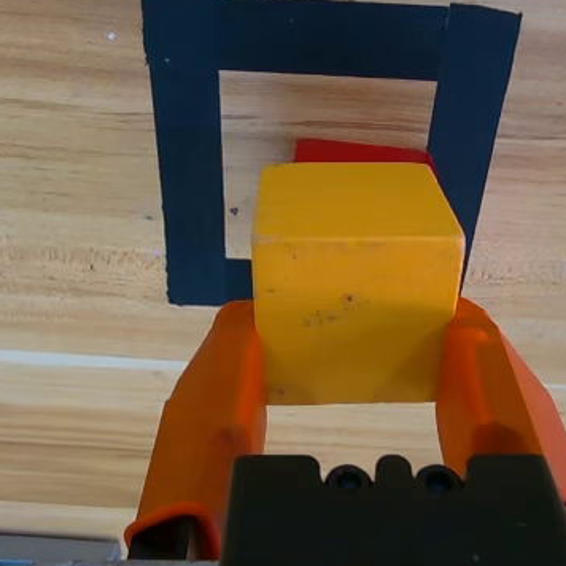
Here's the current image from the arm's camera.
Input: How broad is the yellow cube?
Output: I'd say 0.040 m.
Input: What's the distance to the yellow cube from the camera position?
Output: About 0.117 m.
